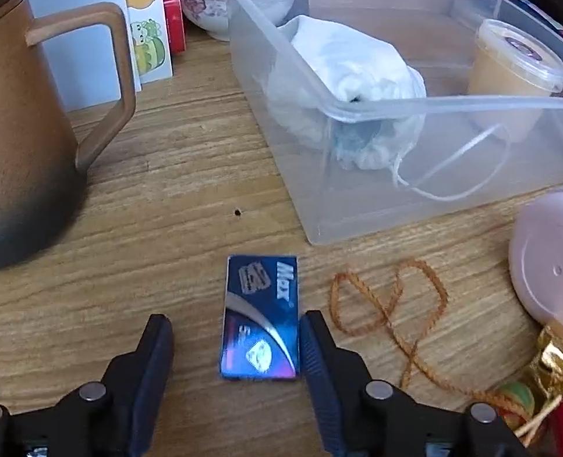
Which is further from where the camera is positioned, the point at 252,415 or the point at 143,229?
the point at 143,229

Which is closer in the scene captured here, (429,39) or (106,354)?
(106,354)

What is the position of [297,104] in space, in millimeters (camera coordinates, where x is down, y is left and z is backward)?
(-41, -6, -115)

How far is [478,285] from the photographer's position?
0.483 ft

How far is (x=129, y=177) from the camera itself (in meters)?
0.168

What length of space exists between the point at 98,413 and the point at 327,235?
4.26 inches

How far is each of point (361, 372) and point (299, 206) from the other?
85 millimetres

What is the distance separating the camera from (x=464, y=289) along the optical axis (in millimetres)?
146

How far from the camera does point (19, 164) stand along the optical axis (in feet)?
0.339

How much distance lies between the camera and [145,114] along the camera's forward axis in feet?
0.658

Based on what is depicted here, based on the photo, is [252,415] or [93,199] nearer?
[252,415]

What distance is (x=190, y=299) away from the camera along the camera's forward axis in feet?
0.437

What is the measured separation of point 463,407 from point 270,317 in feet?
0.280

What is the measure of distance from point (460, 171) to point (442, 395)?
91 mm

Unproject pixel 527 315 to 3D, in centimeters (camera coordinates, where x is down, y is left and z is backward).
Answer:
(4.0, -12.0, -13.9)

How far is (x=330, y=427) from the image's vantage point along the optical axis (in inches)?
2.82

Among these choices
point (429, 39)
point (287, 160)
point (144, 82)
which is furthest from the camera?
point (429, 39)

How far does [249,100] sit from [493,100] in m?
0.140

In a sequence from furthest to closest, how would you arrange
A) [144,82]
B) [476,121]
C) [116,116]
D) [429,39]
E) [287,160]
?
[429,39], [144,82], [287,160], [116,116], [476,121]

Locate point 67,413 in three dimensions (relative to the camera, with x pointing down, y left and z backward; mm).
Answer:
(40, 45, -59)

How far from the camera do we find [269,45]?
0.116 metres

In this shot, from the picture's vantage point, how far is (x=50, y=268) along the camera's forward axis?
13.3 cm

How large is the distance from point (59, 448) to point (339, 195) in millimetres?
112
